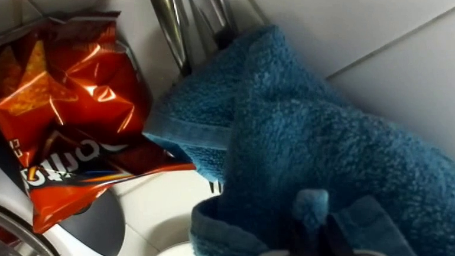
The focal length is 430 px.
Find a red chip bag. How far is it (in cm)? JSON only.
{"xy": [69, 104], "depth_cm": 26.6}
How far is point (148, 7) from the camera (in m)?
0.25
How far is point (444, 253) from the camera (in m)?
0.16
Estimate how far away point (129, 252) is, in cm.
43.2
